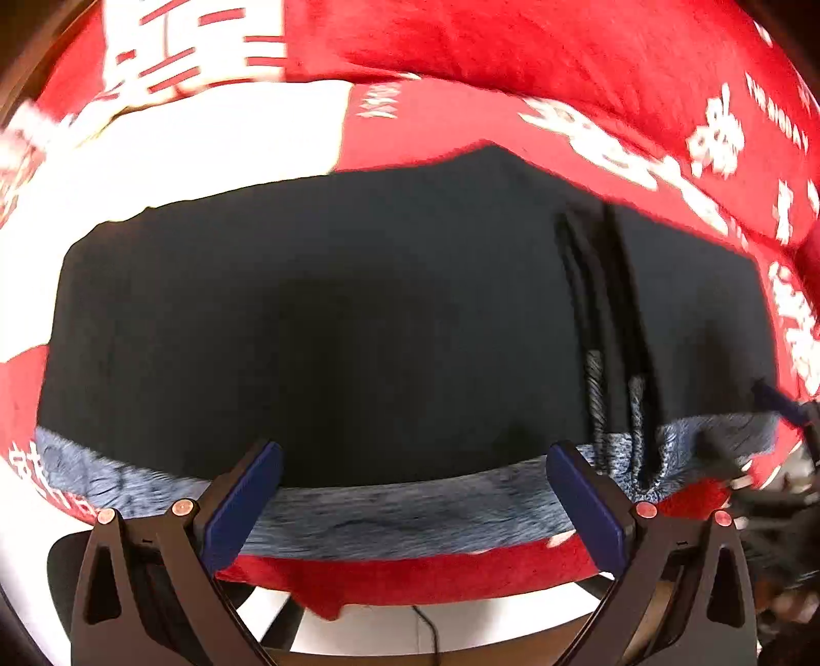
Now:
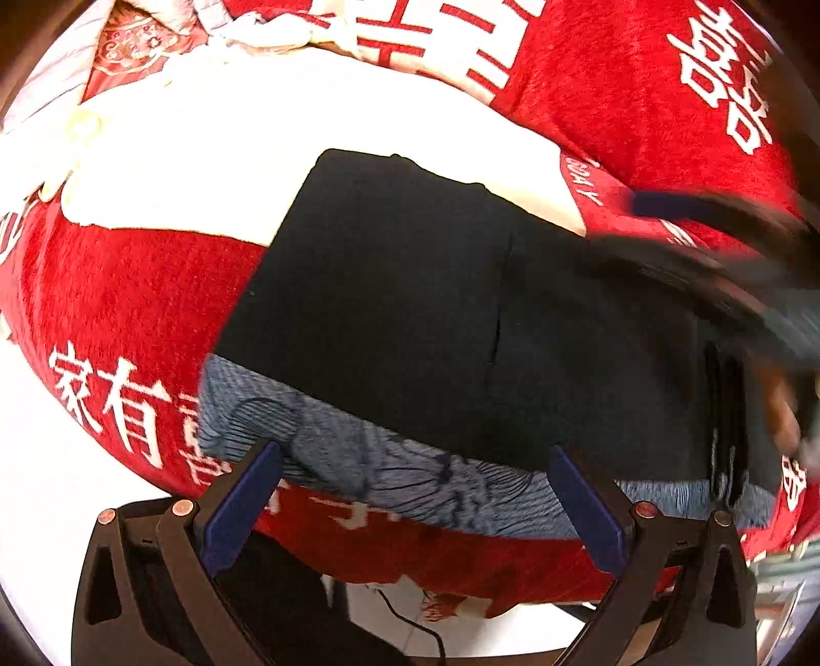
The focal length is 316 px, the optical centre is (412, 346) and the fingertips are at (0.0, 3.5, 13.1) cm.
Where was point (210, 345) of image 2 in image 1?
[35, 422]
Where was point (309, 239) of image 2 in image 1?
[70, 324]
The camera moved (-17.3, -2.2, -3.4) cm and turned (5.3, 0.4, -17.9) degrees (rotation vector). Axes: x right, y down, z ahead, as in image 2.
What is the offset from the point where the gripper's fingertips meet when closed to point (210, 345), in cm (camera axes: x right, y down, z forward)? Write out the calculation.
Match in image 1: (35, 422)
Lens distortion: too large to triangulate
Depth by eye ≈ 11.8 cm
Right of the camera ≈ -8.8 cm
Down from the camera ≈ 0.0 cm
Offset = (right, down, depth) − fingertips = (-8.8, 0.0, 11.8) − (0.0, 3.5, 13.1) = (-8.8, -3.5, -1.3) cm
Would the fingertips close on that exact spot? no
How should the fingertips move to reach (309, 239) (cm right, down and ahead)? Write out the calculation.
Match in image 1: (70, 324)
Lens distortion: too large to triangulate
Depth by eye ≈ 12.9 cm
Right of the camera ≈ -4.6 cm
Down from the camera ≈ -4.7 cm
Offset = (right, down, depth) − fingertips = (-4.6, -4.7, 12.9) − (0.0, 3.5, 13.1) = (-4.6, -8.2, -0.2) cm
Would the fingertips close on that exact spot? no
